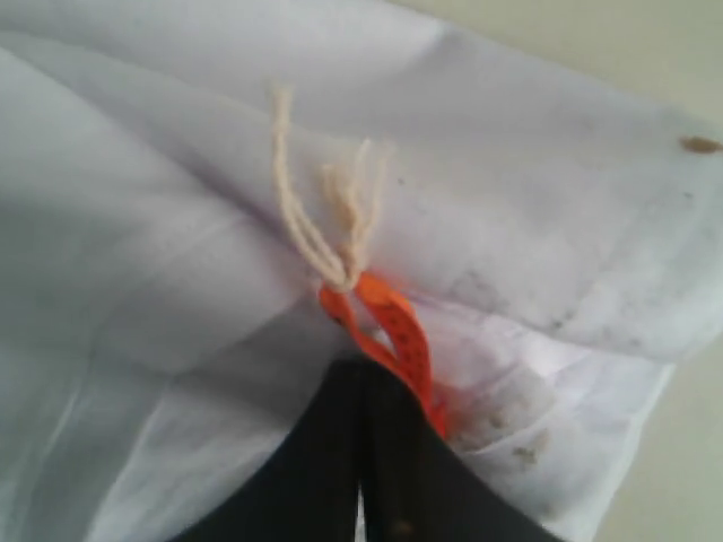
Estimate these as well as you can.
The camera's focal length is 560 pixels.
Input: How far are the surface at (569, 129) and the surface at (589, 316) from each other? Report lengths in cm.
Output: 3.9 cm
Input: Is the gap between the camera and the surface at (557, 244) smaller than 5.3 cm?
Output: no
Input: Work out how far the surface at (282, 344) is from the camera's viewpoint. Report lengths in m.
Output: 0.114 m
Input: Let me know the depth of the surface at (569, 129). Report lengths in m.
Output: 0.117 m
